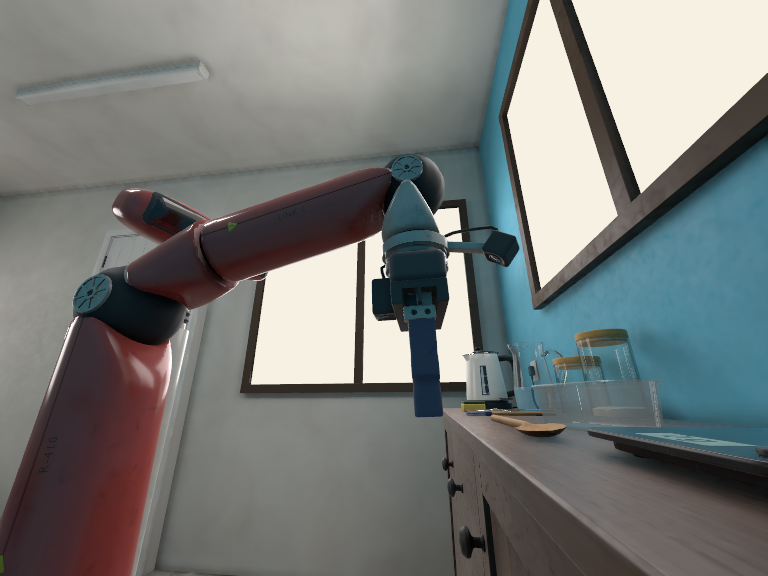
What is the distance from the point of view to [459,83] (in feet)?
5.888

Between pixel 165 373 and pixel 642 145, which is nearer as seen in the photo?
pixel 165 373

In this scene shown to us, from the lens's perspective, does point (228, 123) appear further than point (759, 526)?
Yes

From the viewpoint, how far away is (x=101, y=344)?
0.289 meters

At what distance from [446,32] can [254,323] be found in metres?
1.975

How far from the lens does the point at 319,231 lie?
1.044ft

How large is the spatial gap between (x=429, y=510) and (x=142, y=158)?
3.101 meters

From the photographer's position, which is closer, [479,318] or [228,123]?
[479,318]

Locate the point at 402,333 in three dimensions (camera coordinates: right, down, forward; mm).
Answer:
(113, 277, 1835)

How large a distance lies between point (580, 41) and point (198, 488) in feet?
8.336

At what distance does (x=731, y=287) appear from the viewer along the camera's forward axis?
467 mm

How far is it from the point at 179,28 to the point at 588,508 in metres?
2.271

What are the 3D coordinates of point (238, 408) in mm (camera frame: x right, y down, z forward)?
(-878, 727, 1818)

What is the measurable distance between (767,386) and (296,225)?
67.3cm

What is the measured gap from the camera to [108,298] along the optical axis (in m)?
0.305

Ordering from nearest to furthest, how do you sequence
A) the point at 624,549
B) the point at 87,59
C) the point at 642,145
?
the point at 624,549
the point at 642,145
the point at 87,59

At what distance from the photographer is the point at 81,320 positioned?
0.297m

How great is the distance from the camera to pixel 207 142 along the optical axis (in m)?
2.197

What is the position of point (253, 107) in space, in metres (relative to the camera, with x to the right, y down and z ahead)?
(-0.838, -1.159, 1.935)

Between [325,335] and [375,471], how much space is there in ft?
2.644

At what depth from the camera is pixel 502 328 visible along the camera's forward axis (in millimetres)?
1772

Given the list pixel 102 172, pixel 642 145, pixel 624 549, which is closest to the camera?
pixel 624 549

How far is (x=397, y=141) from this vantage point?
2198mm
